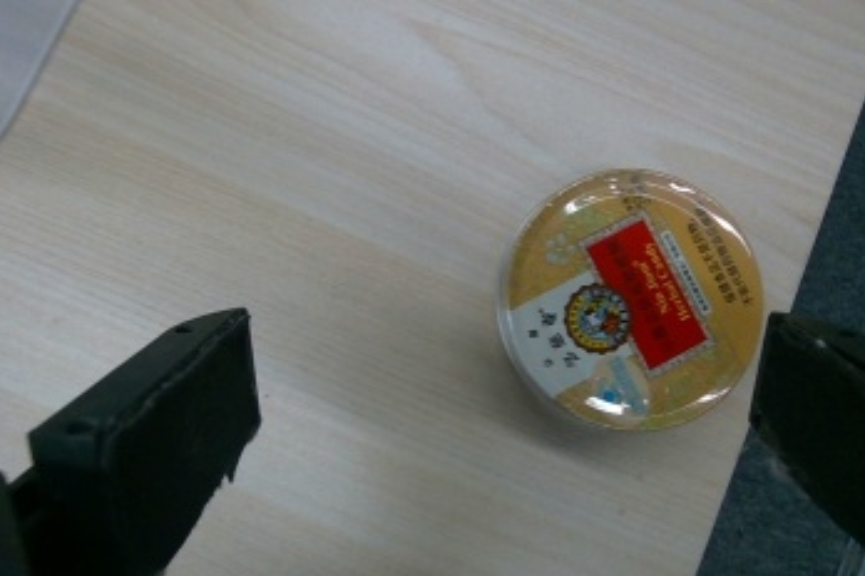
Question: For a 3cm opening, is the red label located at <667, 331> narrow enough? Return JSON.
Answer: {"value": true}

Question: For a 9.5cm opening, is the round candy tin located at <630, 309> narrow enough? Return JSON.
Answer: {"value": true}

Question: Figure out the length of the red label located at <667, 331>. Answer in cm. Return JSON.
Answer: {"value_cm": 3.6}

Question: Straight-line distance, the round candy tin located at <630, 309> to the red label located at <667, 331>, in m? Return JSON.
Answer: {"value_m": 0.011}

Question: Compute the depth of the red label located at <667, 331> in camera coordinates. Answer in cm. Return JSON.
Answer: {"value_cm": 14.2}

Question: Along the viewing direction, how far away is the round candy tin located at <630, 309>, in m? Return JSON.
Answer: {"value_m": 0.142}

